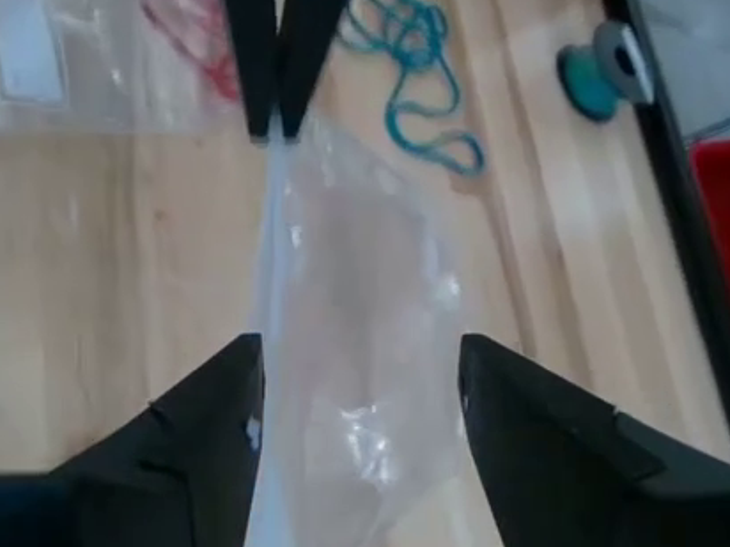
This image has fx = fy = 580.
Q1. Camera-to-point [103, 107] range? Reply in plain English.
A1. About 0.235 meters from the camera.

Q2. Camera-to-point [312, 466] range? Reply in plain English.
A2. About 0.249 meters from the camera.

Q3. Camera-to-point [0, 85] range? Reply in plain English.
A3. About 0.212 meters from the camera.

Q4. Camera-to-point [686, 243] range? Reply in plain English.
A4. About 0.468 meters from the camera.

Q5. Camera-to-point [64, 84] range? Reply in plain English.
A5. About 0.227 meters from the camera.

Q6. Camera-to-point [698, 367] range? Reply in plain English.
A6. About 0.441 meters from the camera.

Q7. From the camera, how far is point [709, 315]? Reply in plain English.
A7. 0.458 meters from the camera.

